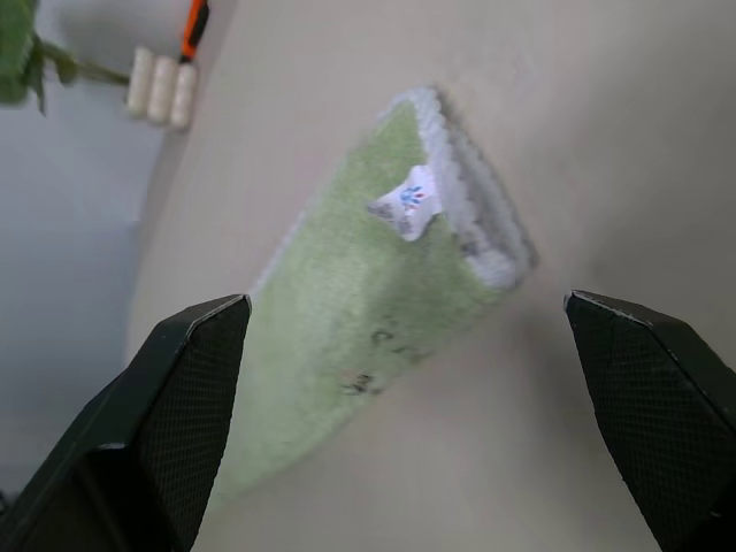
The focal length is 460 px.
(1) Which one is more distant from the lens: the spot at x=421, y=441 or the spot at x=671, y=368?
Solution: spot at x=421, y=441
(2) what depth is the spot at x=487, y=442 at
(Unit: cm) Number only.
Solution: 13.7
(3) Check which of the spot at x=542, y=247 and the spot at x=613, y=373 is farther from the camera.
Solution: spot at x=542, y=247
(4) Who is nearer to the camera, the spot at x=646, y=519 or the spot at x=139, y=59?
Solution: spot at x=646, y=519
